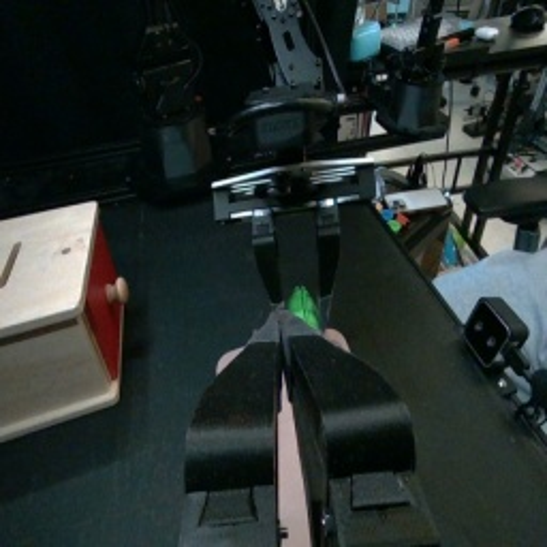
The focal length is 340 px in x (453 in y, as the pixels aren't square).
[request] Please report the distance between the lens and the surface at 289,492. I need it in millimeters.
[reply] 270 millimeters.
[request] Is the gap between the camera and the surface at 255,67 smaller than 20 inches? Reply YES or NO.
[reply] NO.
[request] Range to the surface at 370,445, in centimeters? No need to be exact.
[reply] 6 centimeters.
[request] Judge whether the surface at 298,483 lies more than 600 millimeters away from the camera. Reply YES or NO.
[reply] NO.
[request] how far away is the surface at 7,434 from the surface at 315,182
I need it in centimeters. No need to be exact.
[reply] 33 centimeters.
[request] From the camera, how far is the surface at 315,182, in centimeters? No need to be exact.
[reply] 27 centimeters.
